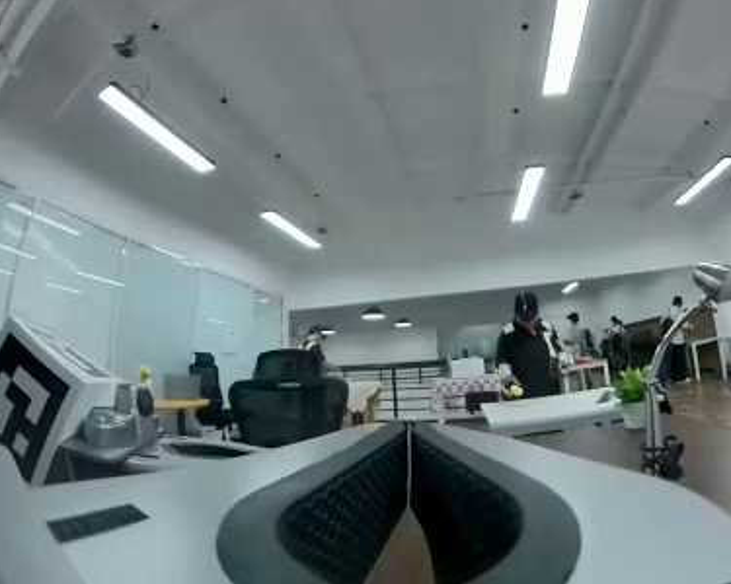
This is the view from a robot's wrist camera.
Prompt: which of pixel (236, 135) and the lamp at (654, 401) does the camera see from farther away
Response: That's pixel (236, 135).

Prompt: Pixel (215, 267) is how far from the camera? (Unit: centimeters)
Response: The camera is 406.7 centimeters from pixel (215, 267).

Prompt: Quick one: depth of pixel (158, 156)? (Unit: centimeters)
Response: I'd estimate 316.8 centimeters.

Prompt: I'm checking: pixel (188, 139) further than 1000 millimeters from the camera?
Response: Yes

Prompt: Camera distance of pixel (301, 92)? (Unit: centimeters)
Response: That's 262.6 centimeters.

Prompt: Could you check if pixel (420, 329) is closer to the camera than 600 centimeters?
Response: Yes

